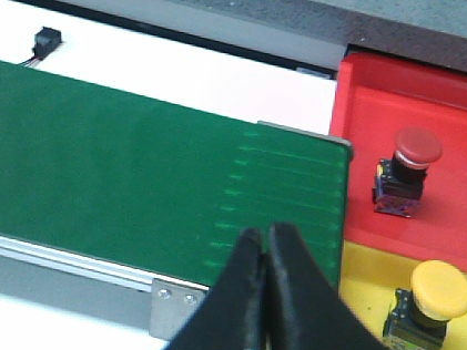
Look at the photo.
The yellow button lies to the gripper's right.
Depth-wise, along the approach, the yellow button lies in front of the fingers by 7.3 inches.
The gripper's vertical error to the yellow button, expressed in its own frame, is 5.7 inches down.
